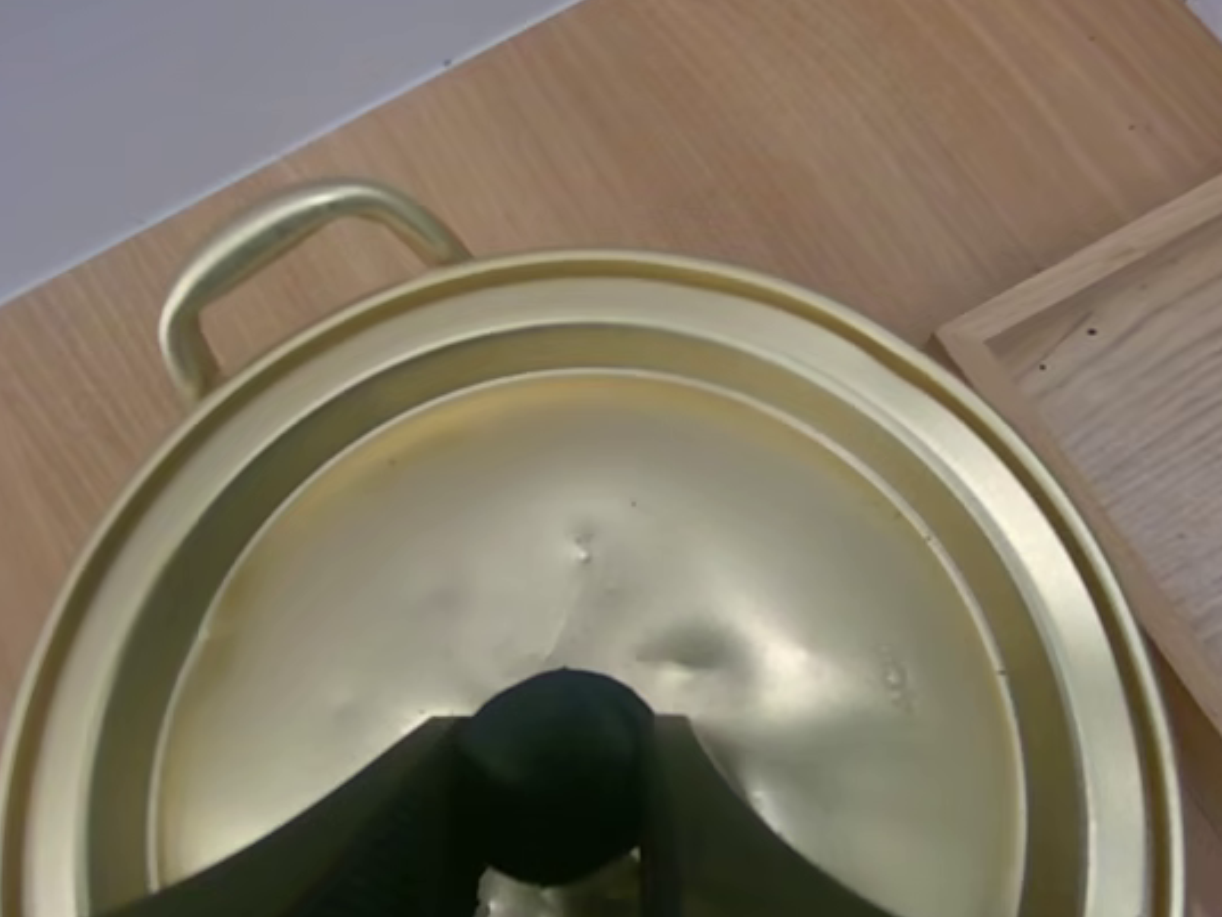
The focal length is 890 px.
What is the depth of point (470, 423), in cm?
14.7
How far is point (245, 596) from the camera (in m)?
0.14
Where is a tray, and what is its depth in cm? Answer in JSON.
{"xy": [1179, 368], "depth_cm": 20.4}
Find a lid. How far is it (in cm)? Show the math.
Position in the image: (669, 475)
Endpoints: (87, 552), (1153, 683)
Size in the image = √((1153 − 87)² + (683 − 552)²) = 1074 px
True size ≈ 16.4 cm
Depth = focal length × true size / size in the image = 890 × 16.4 / 1074 = 13.6 cm
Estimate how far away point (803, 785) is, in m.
0.13
